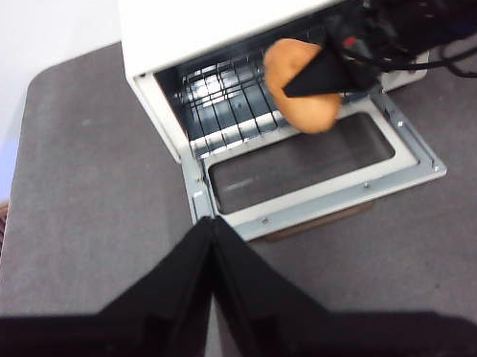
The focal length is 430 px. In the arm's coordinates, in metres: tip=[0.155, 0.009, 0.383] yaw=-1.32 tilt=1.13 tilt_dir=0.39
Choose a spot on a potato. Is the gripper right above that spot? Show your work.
Potato: pixel (311, 111)
Where the gripper would land: below the picture
Offset right in the picture ~ 0.043 m
Offset up in the picture ~ 0.288 m
Picture right, in the arm's axes = (cos(yaw), sin(yaw)) = (cos(-1.32), sin(-1.32)) = (0.248, -0.969)
Picture up, in the arm's axes = (-sin(yaw), cos(yaw)) = (0.969, 0.248)
Move = offset right * picture right + offset up * picture up = 0.043 * (0.248, -0.969) + 0.288 * (0.969, 0.248) = (0.290, 0.030) m
Target = tip + move = (0.155, 0.009) + (0.290, 0.030) = (0.445, 0.039) m
Distance to move = sqrt(0.290**2 + 0.030**2) = 0.292 m
Lined up (within 0.02 m)? 0.292 >= 0.02, so no
